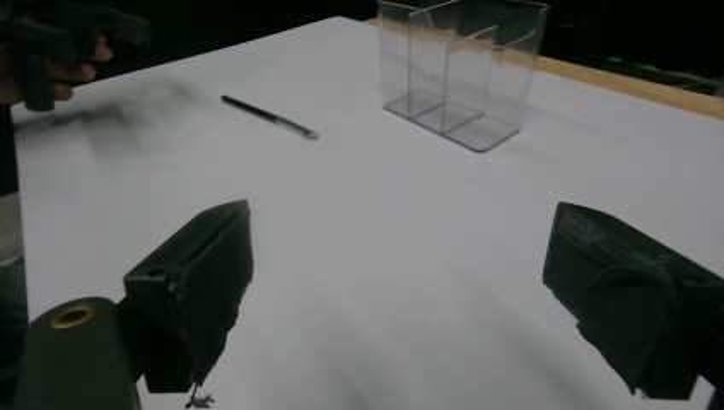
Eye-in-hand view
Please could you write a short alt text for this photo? A robot gripper's view of a table with a clear divided container and a slim pen-like object.
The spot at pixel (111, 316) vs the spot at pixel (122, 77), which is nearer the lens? the spot at pixel (111, 316)
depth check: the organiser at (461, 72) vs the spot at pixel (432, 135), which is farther the spot at pixel (432, 135)
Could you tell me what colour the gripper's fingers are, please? Black or very dark
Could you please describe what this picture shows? Two dark gripper fingers reach over a white tabletop holding a slim dark pen-like object and a clear divided container, with part of a hand near another dark device at the upper left.
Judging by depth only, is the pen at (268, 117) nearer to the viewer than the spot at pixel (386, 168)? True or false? false
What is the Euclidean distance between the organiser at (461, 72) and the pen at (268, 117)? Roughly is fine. 197 mm
